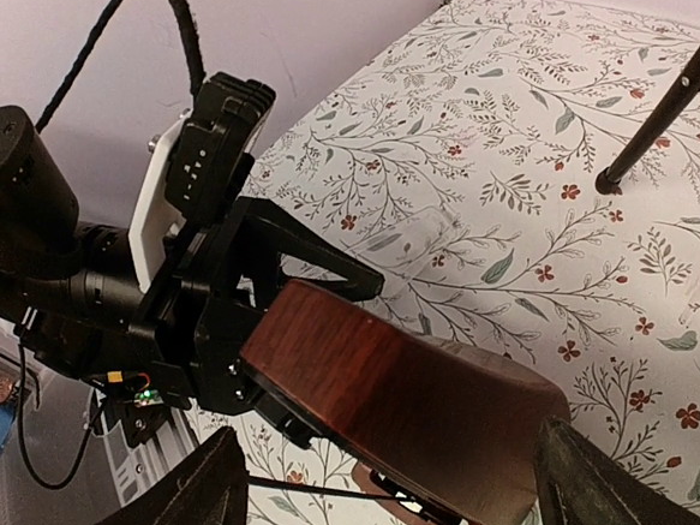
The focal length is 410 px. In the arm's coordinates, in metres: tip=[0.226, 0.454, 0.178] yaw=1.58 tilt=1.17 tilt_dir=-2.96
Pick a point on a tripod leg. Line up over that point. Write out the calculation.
Tripod leg: at (698, 72)
Spot straight below the gripper: (391, 449)
Error right in the picture ≈ 0.151 m
Error up in the picture ≈ 0.127 m
Picture right, in the arm's axes = (cos(yaw), sin(yaw)) = (cos(1.58), sin(1.58)) = (-0.009, 1.000)
Picture up, in the arm's axes = (-sin(yaw), cos(yaw)) = (-1.000, -0.009)
Move = error right · picture right + error up · picture up = 0.151 · (-0.009, 1.000) + 0.127 · (-1.000, -0.009) = (-0.128, 0.150) m
New position = tip + move = (0.226, 0.454) + (-0.128, 0.150) = (0.098, 0.604) m
Distance to move = √((-0.128)² + 0.150²) = 0.197 m
Lined up before moving (within 0.02 m)? 0.197 ≥ 0.02, so no
